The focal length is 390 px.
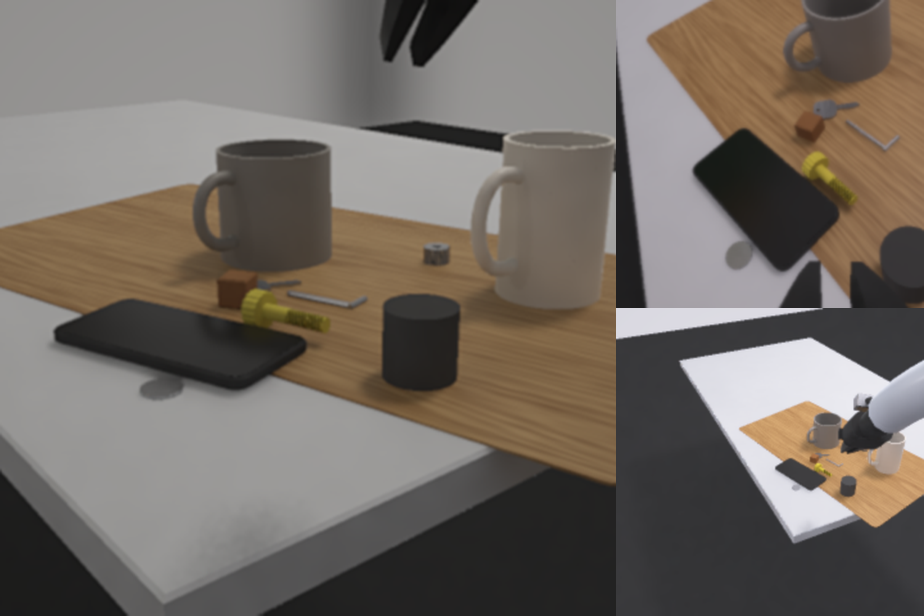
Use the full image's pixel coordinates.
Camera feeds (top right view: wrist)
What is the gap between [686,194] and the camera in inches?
15.24

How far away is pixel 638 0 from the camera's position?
0.63 metres

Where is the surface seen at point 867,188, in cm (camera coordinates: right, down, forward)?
(8.7, 2.8, 33.3)

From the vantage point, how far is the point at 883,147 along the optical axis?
346 millimetres

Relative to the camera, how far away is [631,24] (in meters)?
0.59

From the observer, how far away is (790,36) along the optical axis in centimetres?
36.6

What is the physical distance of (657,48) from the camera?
1.761ft

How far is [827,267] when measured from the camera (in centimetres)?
30.7

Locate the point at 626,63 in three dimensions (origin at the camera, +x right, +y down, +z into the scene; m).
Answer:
(-0.192, -0.127, 0.538)

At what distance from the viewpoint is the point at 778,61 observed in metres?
0.46
